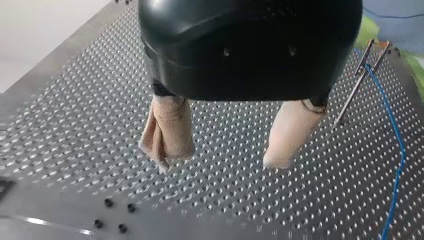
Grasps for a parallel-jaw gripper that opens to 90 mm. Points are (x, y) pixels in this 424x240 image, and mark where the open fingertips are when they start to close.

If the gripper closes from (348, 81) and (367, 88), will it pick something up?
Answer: Yes

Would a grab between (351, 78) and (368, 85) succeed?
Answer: Yes

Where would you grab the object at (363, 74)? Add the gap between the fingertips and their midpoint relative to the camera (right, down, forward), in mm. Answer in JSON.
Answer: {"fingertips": [[349, 81], [366, 87]], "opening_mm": 30, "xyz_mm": [253, -80, 542]}

